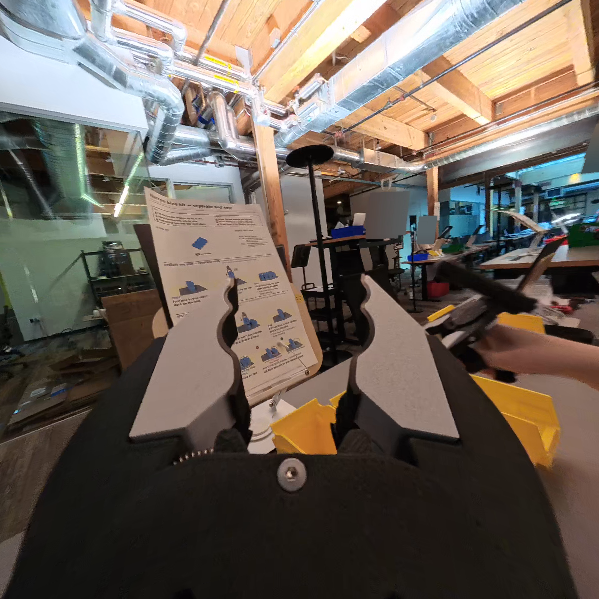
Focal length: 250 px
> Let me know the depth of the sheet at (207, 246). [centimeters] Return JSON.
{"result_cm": 53.9}
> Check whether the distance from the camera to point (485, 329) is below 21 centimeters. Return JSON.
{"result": false}
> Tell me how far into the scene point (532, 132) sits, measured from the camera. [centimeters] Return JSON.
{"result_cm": 437.4}
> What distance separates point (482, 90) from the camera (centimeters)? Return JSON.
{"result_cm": 431.8}
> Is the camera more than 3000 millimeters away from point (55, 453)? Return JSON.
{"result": false}
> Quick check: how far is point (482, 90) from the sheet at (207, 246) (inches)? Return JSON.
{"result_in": 241.3}
